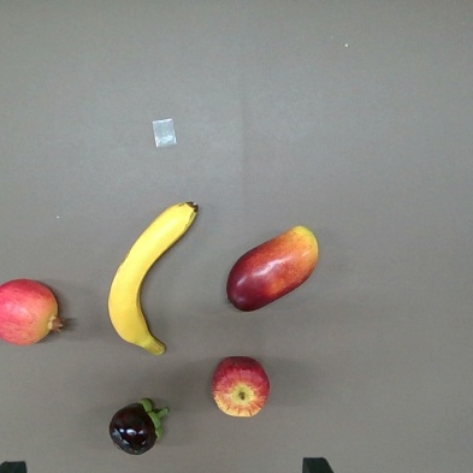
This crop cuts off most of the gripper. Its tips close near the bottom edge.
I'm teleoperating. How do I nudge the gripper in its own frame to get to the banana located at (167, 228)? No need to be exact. You'd move 0.02 metres left, 0.10 metres up and 0.38 metres forward.
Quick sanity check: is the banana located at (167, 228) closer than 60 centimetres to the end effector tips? yep
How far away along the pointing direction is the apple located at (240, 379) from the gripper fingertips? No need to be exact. About 0.37 metres, forward only.
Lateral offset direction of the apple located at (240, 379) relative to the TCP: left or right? Confirmed: right.
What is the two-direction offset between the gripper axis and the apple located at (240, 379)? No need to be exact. To center the apple located at (240, 379) on the tool axis, the gripper moves 0.06 metres right and 0.07 metres down.
